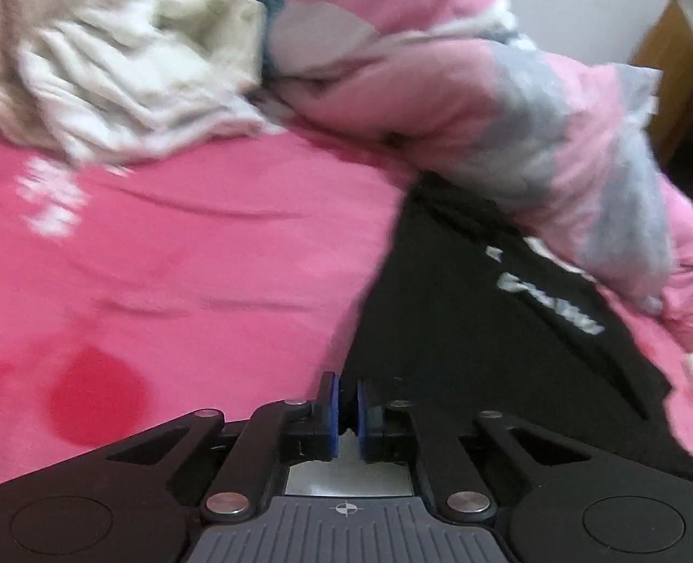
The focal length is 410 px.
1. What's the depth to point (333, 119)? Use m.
0.491 m
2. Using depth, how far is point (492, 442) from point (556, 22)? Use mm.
2733 mm
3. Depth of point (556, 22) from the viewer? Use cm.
187.4 cm
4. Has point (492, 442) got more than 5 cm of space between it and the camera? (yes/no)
Yes
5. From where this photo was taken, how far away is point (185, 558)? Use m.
0.048 m
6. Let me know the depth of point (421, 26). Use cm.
40.0 cm
